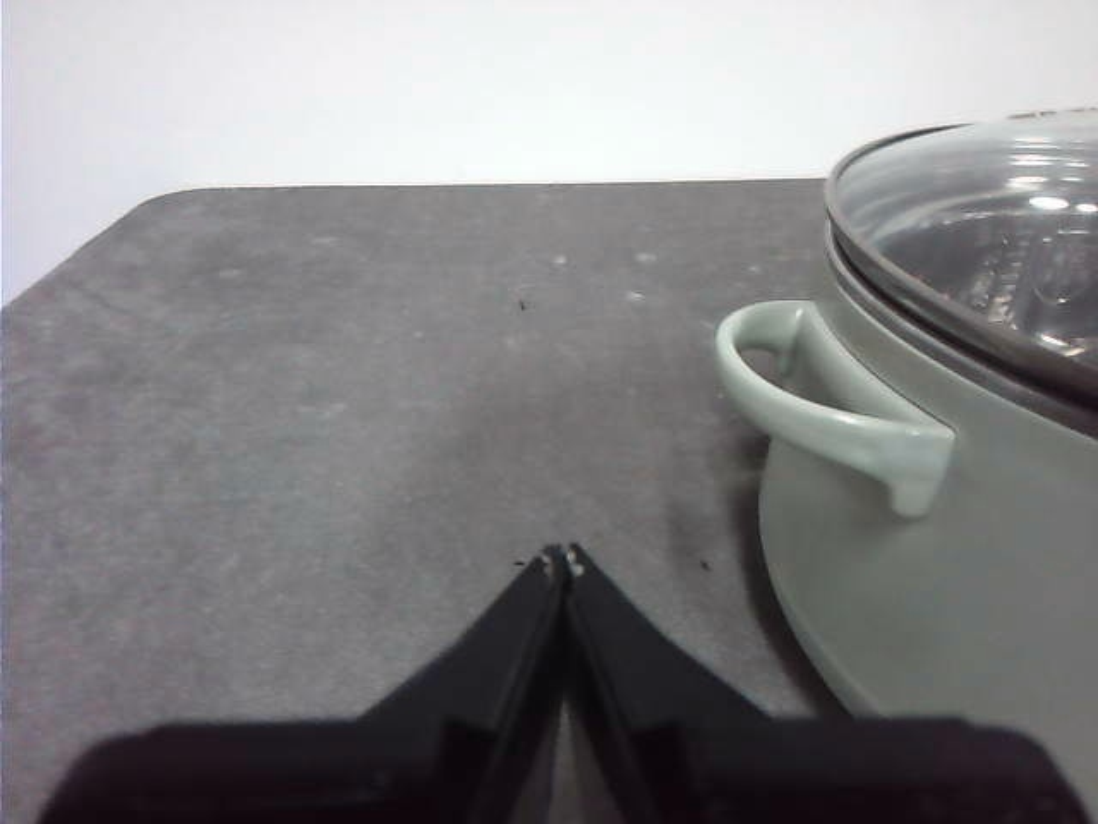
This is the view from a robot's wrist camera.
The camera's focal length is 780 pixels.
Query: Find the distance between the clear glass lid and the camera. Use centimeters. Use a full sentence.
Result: Seen from the camera, the clear glass lid lies at a depth of 28.8 cm.
